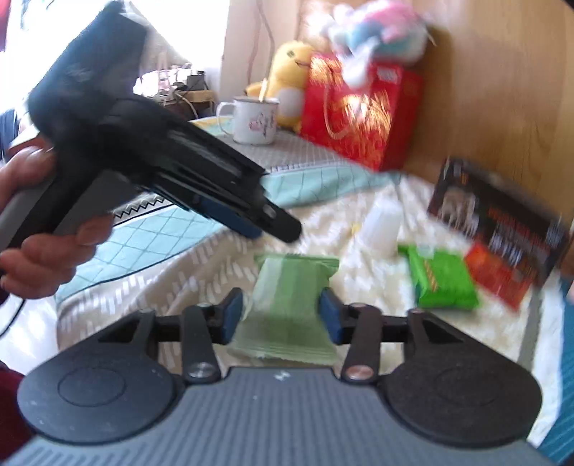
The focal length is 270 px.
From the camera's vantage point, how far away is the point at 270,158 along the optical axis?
40.7 centimetres

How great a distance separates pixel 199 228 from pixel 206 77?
666 millimetres

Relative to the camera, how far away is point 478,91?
1.002 ft

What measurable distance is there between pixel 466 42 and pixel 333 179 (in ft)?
1.153

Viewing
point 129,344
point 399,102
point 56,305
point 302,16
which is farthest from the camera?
point 302,16

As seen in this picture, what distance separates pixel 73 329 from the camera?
5.16 inches

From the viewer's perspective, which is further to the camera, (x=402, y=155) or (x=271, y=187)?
(x=402, y=155)

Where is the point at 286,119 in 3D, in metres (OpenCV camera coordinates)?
(0.008, -0.236, 0.524)

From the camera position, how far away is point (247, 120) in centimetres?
43.1

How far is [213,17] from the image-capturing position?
576 millimetres

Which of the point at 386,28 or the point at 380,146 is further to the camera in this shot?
the point at 380,146

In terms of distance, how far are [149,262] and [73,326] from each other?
0.280 feet

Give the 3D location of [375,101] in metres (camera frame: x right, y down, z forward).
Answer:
(0.150, -0.213, 0.377)

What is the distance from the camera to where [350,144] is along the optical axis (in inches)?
17.46

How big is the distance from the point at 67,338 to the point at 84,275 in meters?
0.066

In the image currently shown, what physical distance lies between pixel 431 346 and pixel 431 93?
477 mm

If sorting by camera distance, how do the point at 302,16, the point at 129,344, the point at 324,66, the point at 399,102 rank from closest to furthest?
the point at 129,344 < the point at 399,102 < the point at 324,66 < the point at 302,16

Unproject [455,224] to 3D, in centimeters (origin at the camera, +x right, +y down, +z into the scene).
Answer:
(21.4, -1.1, 28.2)

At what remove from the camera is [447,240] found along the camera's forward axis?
264 mm

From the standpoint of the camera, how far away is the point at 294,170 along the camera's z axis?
1.215 ft

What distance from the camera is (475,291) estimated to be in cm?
17.2

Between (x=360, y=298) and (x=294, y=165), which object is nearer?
(x=360, y=298)

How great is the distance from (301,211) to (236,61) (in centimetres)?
62.9
